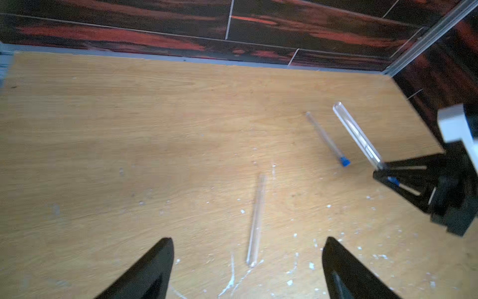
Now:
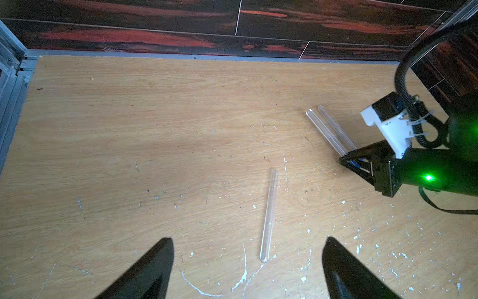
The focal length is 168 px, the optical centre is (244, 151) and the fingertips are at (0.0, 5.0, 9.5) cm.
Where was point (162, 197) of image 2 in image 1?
[147, 202]
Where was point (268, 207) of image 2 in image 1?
[256, 212]
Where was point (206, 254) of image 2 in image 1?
[193, 260]
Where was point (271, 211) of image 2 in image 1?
[259, 215]
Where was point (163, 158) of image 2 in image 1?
[149, 162]
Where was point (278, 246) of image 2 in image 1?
[265, 251]
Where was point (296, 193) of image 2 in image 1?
[284, 197]
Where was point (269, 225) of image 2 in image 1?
[257, 230]
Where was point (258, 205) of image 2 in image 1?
[246, 210]
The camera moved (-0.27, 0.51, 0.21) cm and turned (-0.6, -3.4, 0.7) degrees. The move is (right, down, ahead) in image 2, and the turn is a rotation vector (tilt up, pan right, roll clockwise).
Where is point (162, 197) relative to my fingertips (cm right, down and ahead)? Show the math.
In image 1: (147, 202)
Lens distortion: small
With the camera's turn undone = (147, 202) rotated by (0.6, 3.4, -0.7) degrees = (161, 200)
Shift in y = 200 - 197 = 3 px, too small to triangulate
Estimated depth ≈ 27.3 cm
Right of the camera ≈ -13.4 cm
Down from the camera ≈ 7.0 cm
Offset = (right, down, depth) - fingertips = (-13.4, 7.0, 27.3) - (0.0, 5.0, 9.5) = (-13.4, 2.0, 17.8) cm
Between the fingers? no
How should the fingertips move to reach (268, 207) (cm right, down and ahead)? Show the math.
In image 1: (256, 212)
Lens distortion: small
With the camera's turn undone = (256, 212) rotated by (0.6, 3.4, -0.7) degrees = (267, 210)
Shift in y = 210 - 207 = 3 px, too small to triangulate
Estimated depth ≈ 30.3 cm
Right of the camera ≈ 4.3 cm
Down from the camera ≈ 9.5 cm
Offset = (right, down, depth) - fingertips = (4.3, 9.5, 30.3) - (0.0, 5.0, 9.5) = (4.3, 4.5, 20.8) cm
Between the fingers? no
